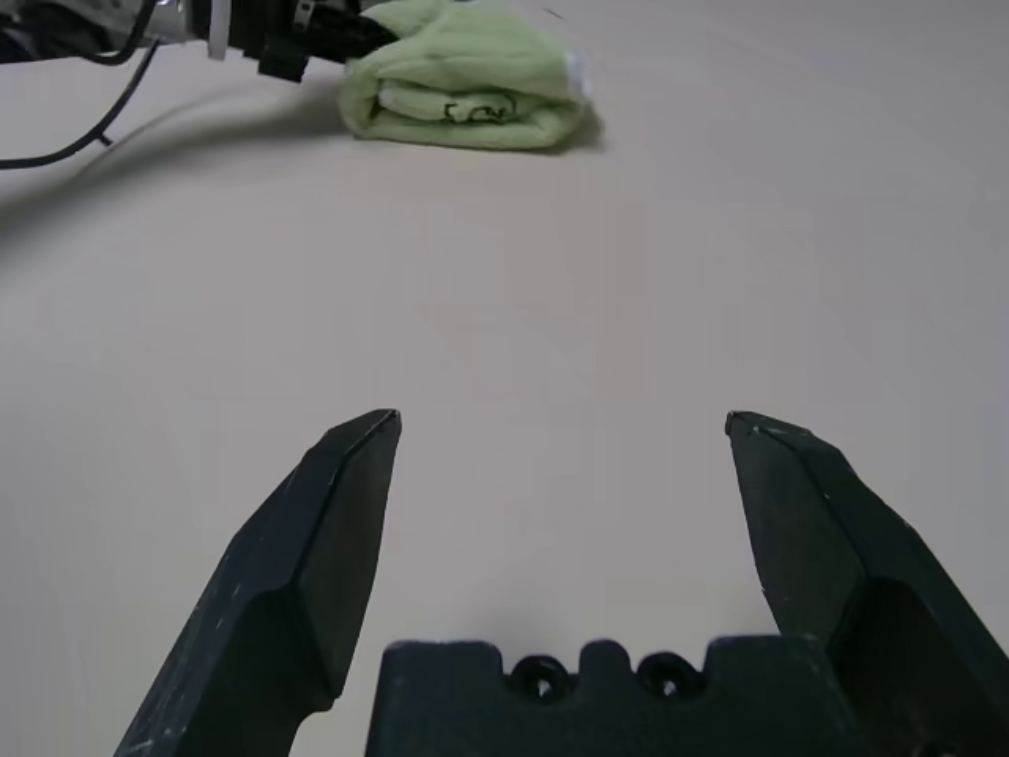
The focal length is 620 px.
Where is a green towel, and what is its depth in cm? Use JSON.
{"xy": [470, 78], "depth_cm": 36.6}
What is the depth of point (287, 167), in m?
0.371
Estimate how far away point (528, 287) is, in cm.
28.1
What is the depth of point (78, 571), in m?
0.177
